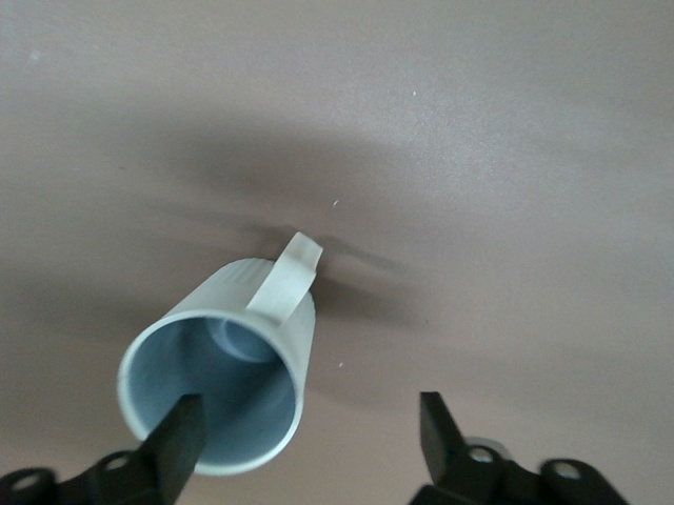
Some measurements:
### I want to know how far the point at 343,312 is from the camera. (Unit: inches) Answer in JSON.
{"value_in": 10.7}

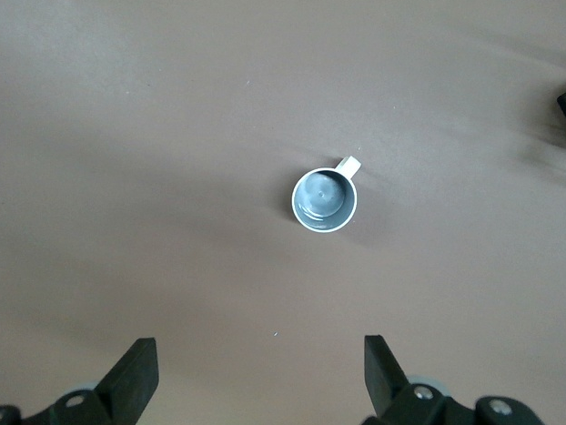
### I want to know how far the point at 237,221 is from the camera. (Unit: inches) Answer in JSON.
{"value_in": 21.9}

